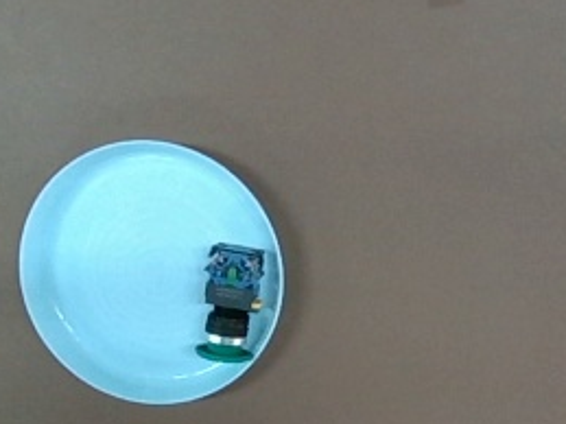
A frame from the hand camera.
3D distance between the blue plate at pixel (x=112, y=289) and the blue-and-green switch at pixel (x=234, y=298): 9.9 cm
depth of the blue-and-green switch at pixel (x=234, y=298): 57.2 cm
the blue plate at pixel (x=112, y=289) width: 18.3 cm
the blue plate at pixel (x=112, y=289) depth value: 60.4 cm
